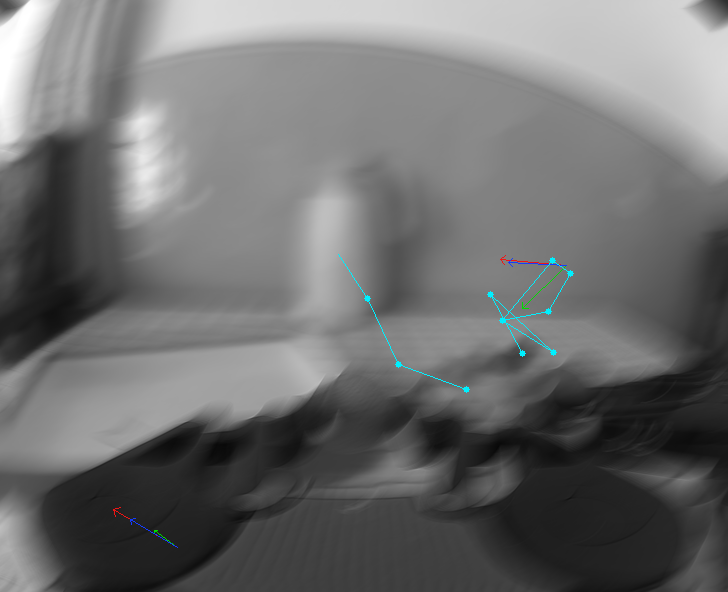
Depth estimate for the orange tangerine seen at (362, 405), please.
5.3 inches.
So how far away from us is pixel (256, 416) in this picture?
I'd estimate 3.8 inches.
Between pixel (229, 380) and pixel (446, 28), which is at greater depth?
pixel (446, 28)
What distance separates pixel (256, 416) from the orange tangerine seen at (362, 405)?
Just about 1.9 inches.
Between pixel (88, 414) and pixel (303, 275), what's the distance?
It comes to 15.7 inches.
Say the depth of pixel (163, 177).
Close to 23.3 inches.
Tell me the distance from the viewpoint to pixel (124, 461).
About 2.4 inches.
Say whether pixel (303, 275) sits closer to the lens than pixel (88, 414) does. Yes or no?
no
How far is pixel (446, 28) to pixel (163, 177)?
Approximately 27.8 inches.
